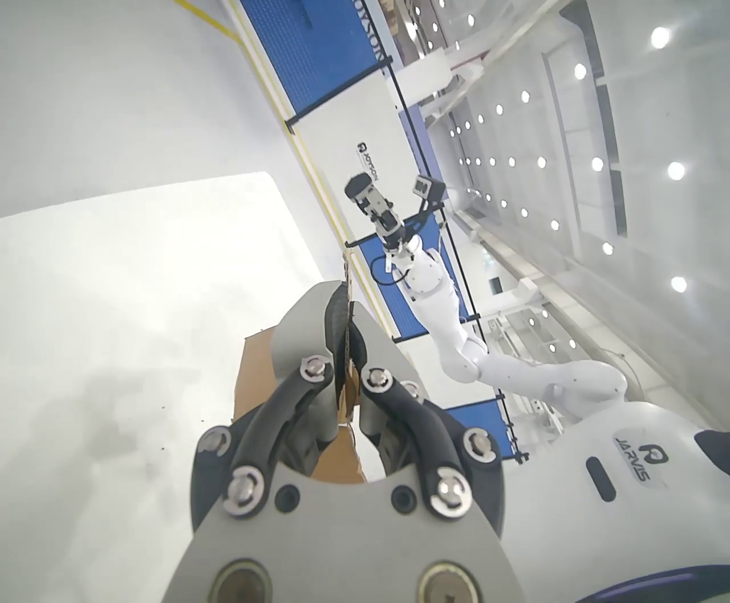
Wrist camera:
point [607, 104] depth:
3.20 m
front-most of point [475, 23], point [425, 464]:
point [425, 464]
point [305, 128] to point [607, 104] dist:
3.92 m
nearest pick (point [117, 528], point [538, 198]):
point [117, 528]
